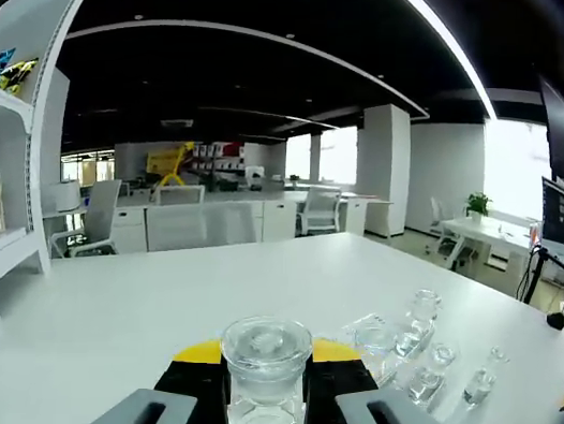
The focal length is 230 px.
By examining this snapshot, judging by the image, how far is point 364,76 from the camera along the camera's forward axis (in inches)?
112.58

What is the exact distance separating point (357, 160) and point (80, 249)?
4563 millimetres

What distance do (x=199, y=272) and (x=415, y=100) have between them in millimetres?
4577

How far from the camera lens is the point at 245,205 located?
94.7 centimetres

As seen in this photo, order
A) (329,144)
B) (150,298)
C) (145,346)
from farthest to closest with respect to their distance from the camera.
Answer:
(329,144) → (150,298) → (145,346)

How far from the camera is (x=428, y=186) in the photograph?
162.66 inches

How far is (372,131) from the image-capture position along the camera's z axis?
399.2 cm

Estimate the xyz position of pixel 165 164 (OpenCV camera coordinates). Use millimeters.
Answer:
(-1189, -508, 2091)

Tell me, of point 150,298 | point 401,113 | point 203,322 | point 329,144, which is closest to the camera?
point 203,322

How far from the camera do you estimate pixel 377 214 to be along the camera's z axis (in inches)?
152.62

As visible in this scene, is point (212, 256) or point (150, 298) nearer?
point (150, 298)

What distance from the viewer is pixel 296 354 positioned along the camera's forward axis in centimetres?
7.4

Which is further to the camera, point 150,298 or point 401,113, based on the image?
point 401,113

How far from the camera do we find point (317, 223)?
2645 mm

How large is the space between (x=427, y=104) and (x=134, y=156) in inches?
255.08

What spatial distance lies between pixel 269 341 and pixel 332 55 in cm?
327.3

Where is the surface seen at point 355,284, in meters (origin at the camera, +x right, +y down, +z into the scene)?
(0.202, 0.194, 0.570)

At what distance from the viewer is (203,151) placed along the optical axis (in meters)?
5.077

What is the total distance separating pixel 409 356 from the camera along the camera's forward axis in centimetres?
19.2

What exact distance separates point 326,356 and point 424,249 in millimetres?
3941

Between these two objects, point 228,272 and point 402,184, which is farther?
point 402,184

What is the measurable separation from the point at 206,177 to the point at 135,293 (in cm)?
505.6

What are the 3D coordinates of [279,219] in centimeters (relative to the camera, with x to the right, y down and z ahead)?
(-2.9, 8.0, 244.3)
